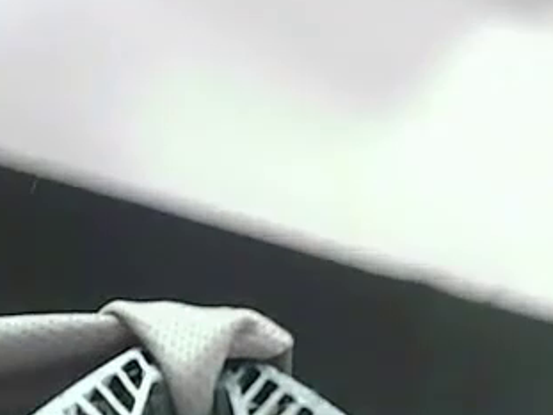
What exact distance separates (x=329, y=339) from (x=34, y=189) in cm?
23.1

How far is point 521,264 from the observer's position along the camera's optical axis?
1.878ft

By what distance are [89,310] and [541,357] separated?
29.7cm

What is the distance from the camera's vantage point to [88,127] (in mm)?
571

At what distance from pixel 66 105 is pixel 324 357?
9.83 inches

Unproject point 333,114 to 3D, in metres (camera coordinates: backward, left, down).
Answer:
(-0.528, -0.037, -0.060)

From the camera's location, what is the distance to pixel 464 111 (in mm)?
512

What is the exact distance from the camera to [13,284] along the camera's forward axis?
50.1cm

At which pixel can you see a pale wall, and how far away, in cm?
[253, 79], 52.4 cm

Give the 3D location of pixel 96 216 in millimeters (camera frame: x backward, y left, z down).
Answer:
(-556, 125, 6)

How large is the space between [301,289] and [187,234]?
0.088m

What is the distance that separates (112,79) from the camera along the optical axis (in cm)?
54.4

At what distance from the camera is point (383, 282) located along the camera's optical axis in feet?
1.856

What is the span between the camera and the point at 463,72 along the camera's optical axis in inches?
19.64

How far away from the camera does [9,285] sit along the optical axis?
49.9 cm
